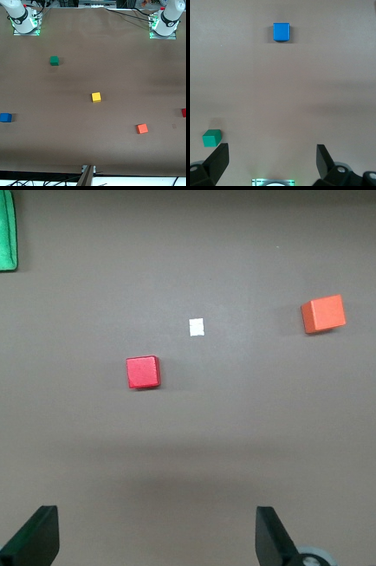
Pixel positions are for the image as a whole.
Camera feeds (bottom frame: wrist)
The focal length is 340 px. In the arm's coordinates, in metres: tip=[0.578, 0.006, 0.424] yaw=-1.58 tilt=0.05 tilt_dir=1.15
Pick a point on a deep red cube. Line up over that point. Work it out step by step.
Deep red cube: pixel (143, 373)
Spot straight below the gripper: (186, 406)
Gap right in the picture ≈ -0.068 m
Gap up in the picture ≈ 0.061 m
Picture right, in the arm's axes = (cos(yaw), sin(yaw)) = (cos(-1.58), sin(-1.58)) = (-0.009, -1.000)
Picture up, in the arm's axes = (-sin(yaw), cos(yaw)) = (1.000, -0.009)
Move = gap right · picture right + gap up · picture up = -0.068 · (-0.009, -1.000) + 0.061 · (1.000, -0.009) = (0.062, 0.067) m
Goal = tip + move = (0.578, 0.006) + (0.062, 0.067) = (0.640, 0.073) m
Distance to move = √(0.062² + 0.067²) = 0.091 m
Lined up before moving (within 0.02 m)? 0.091 ≥ 0.02, so no
